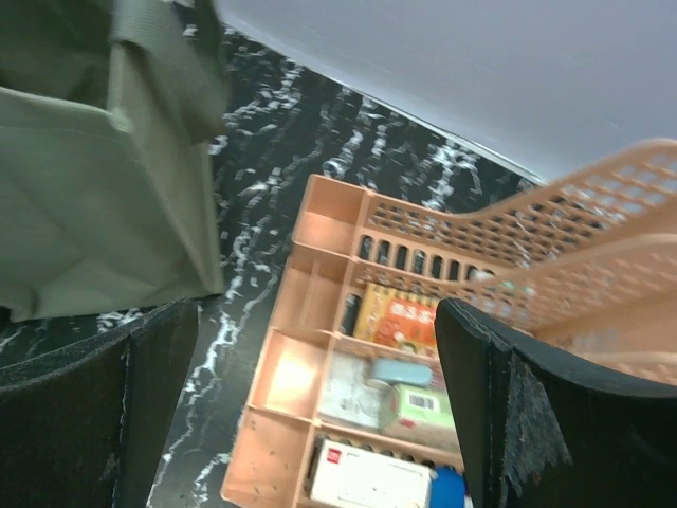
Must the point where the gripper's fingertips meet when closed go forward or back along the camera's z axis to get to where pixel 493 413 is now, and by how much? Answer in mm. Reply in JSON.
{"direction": "back", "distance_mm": 50}

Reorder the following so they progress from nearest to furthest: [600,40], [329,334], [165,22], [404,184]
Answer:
[165,22] → [329,334] → [600,40] → [404,184]

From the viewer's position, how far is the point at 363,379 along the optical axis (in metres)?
0.456

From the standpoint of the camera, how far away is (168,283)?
414mm

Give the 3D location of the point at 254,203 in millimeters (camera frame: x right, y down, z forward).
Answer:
(-106, -68, 522)

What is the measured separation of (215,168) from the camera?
0.527 m

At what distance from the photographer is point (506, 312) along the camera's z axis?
0.471 metres

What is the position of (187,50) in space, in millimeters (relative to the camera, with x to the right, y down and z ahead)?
(-93, -127, 252)

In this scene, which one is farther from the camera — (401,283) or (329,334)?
(401,283)

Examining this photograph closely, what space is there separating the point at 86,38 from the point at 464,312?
0.453 meters

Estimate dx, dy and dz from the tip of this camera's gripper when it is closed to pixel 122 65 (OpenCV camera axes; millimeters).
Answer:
(-99, -111, 53)

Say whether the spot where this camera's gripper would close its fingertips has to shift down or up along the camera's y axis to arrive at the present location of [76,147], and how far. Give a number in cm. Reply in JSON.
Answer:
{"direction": "up", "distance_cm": 7.5}

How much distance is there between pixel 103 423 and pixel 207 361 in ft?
1.262

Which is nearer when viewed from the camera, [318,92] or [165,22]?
[165,22]

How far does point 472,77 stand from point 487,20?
77 millimetres

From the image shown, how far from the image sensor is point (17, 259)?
0.358 metres

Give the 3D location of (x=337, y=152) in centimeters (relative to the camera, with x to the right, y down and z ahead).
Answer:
(-0.2, -14.3, 56.8)

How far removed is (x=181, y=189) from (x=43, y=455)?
256mm

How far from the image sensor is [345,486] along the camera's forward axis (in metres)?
0.396

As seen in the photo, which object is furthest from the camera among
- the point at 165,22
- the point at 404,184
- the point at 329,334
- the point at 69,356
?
the point at 404,184

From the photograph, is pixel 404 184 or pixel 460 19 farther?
pixel 404 184

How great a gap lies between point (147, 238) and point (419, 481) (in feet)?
1.108

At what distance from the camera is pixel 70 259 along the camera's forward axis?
382mm

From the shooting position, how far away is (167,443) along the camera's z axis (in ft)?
1.370

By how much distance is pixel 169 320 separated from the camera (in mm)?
122

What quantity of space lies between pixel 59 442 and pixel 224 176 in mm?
485

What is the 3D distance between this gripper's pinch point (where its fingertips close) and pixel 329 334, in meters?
0.251
